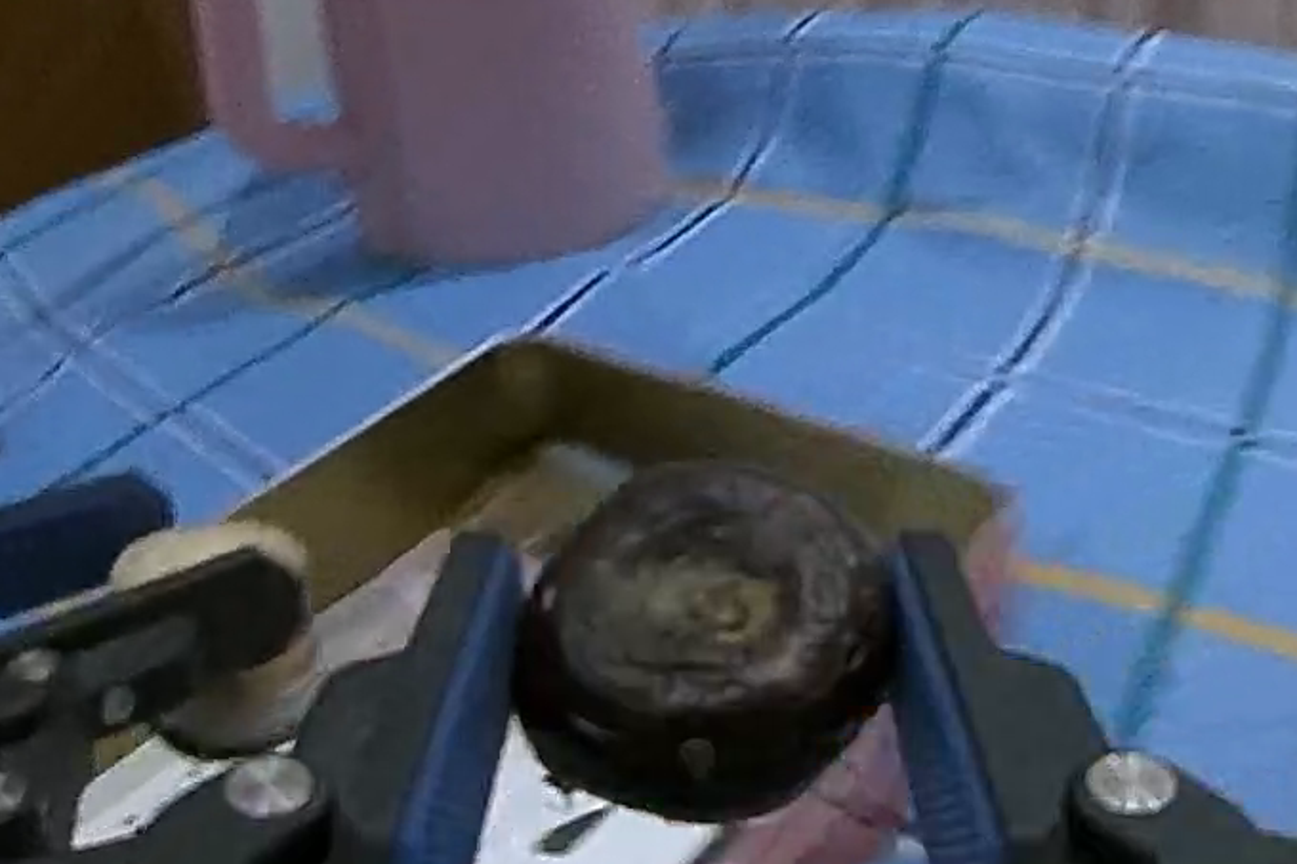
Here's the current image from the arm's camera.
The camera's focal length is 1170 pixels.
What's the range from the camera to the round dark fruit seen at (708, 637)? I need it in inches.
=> Approximately 4.0 in
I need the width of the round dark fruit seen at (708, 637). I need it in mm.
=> Approximately 35 mm
